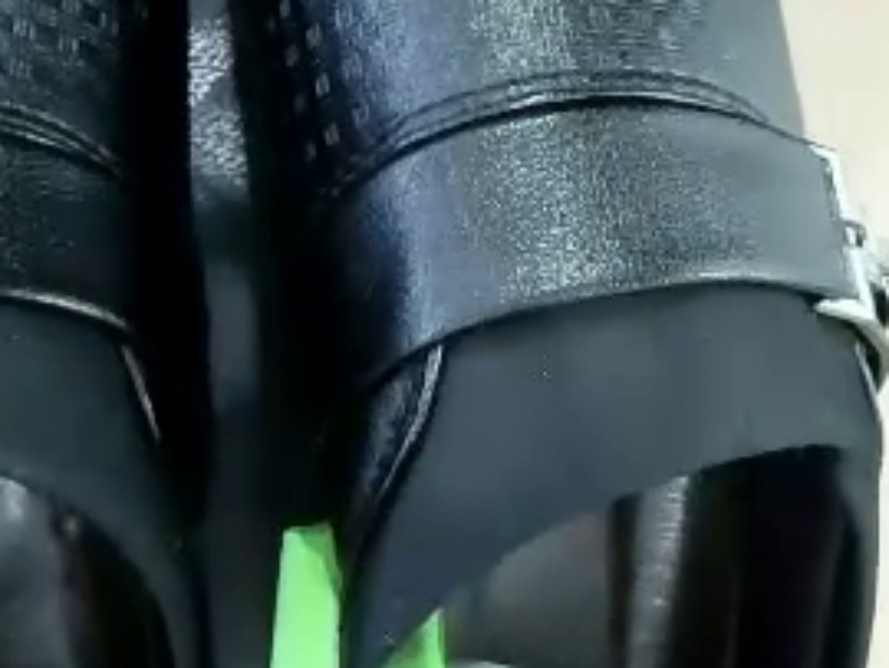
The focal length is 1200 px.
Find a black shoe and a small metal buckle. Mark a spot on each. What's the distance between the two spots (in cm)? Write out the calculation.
Black shoe: pixel (574, 274), depth ≈ 11.8 cm
Small metal buckle: pixel (864, 297), depth ≈ 12.6 cm
Gap across the image ≈ 3.5 cm
Depth gap = 12.6 - 11.8 = 0.8 cm
Total distance = √(gap across the image² + depth gap²) = √(3.5² + 0.8²) = 3.6 cm
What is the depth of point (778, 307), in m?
0.120
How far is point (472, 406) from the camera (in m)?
0.116
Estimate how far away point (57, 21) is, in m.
0.136
